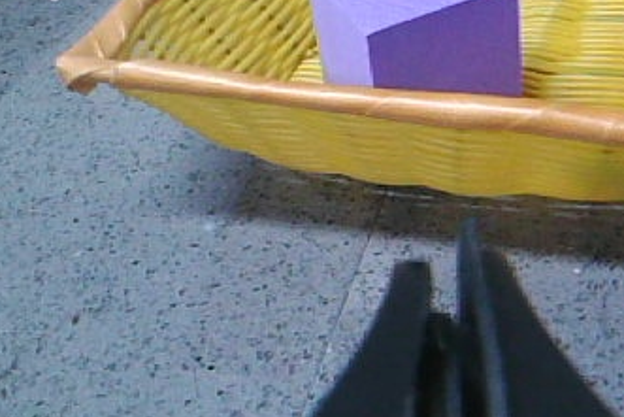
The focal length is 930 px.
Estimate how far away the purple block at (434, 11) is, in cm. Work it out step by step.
Actual span ≈ 7.6 cm
Edges: (313, 11), (519, 11)
Apparent span = 519 - 313 = 206 px
Distance from the camera = focal length · actual span / apparent span = 930 · 7.6 / 206 = 34.3 cm
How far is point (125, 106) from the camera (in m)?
0.412
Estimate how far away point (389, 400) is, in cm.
8.1
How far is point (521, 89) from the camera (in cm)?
35.3
